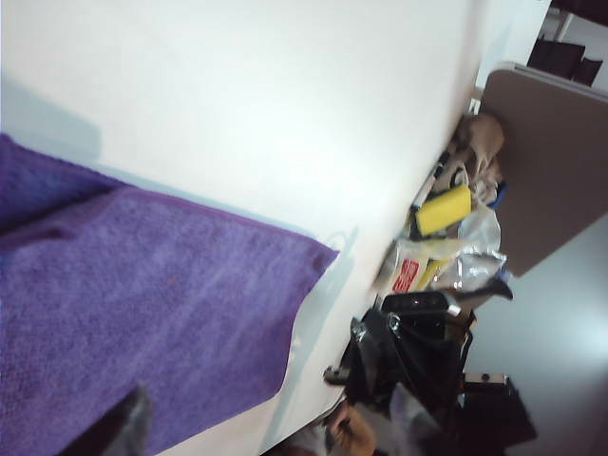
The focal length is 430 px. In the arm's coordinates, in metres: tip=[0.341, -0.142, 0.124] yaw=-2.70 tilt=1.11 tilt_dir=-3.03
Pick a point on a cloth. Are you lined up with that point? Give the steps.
Cloth: at (131, 285)
Spot straight below the gripper: (15, 257)
Gap right in the picture ~ 0.027 m
Gap up in the picture ~ -0.045 m
Picture right, in the arm's axes = (cos(yaw), sin(yaw)) = (cos(-2.70), sin(-2.70)) = (-0.904, -0.427)
Picture up, in the arm's axes = (-sin(yaw), cos(yaw)) = (0.427, -0.904)
Move = gap right * picture right + gap up * picture up = 0.027 * (-0.904, -0.427) + (-0.045) * (0.427, -0.904) = (-0.044, 0.029) m
Goal = tip + move = (0.341, -0.142) + (-0.044, 0.029) = (0.297, -0.113) m
Length of the move = sqrt((-0.044)**2 + 0.029**2) = 0.053 m
Lined up (within 0.02 m)? 0.053 >= 0.02, so no
